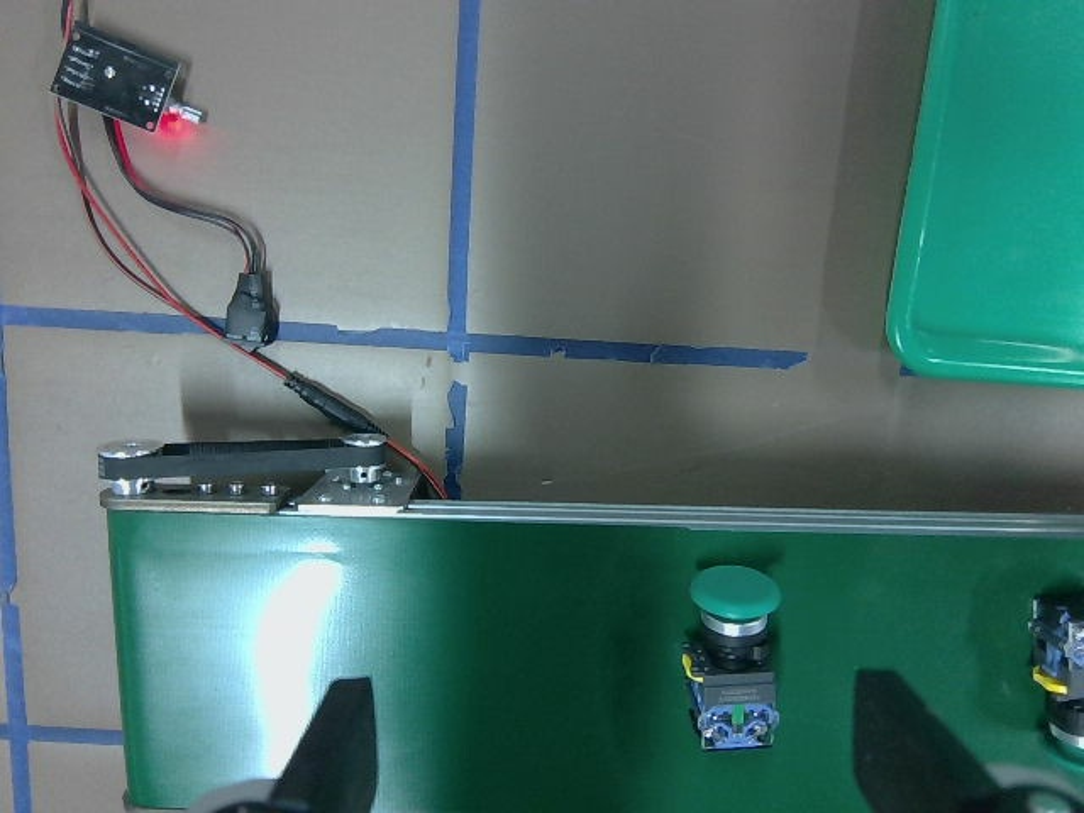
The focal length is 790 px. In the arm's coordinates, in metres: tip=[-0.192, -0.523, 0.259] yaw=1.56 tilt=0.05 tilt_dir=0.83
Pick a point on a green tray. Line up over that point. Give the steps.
Green tray: pixel (988, 280)
Spot straight below the gripper: (554, 444)
Offset right in the picture ~ 0.231 m
Offset up in the picture ~ 0.082 m
Picture right, in the arm's axes = (cos(yaw), sin(yaw)) = (cos(1.56), sin(1.56)) = (0.011, 1.000)
Picture up, in the arm's axes = (-sin(yaw), cos(yaw)) = (-1.000, 0.011)
Move = offset right * picture right + offset up * picture up = 0.231 * (0.011, 1.000) + 0.082 * (-1.000, 0.011) = (-0.079, 0.232) m
Goal = tip + move = (-0.192, -0.523) + (-0.079, 0.232) = (-0.271, -0.291) m
Length of the move = sqrt((-0.079)**2 + 0.232**2) = 0.245 m
Lined up already (within 0.02 m)? 0.245 >= 0.02, so no
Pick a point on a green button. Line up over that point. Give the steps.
Green button: pixel (729, 591)
Spot straight below the gripper: (554, 444)
Offset right in the picture ~ 0.073 m
Offset up in the picture ~ -0.052 m
Picture right, in the arm's axes = (cos(yaw), sin(yaw)) = (cos(1.56), sin(1.56)) = (0.011, 1.000)
Picture up, in the arm's axes = (-sin(yaw), cos(yaw)) = (-1.000, 0.011)
Move = offset right * picture right + offset up * picture up = 0.073 * (0.011, 1.000) + (-0.052) * (-1.000, 0.011) = (0.053, 0.072) m
Goal = tip + move = (-0.192, -0.523) + (0.053, 0.072) = (-0.139, -0.451) m
Length of the move = sqrt(0.053**2 + 0.072**2) = 0.089 m
Lined up already (within 0.02 m)? 0.089 >= 0.02, so no
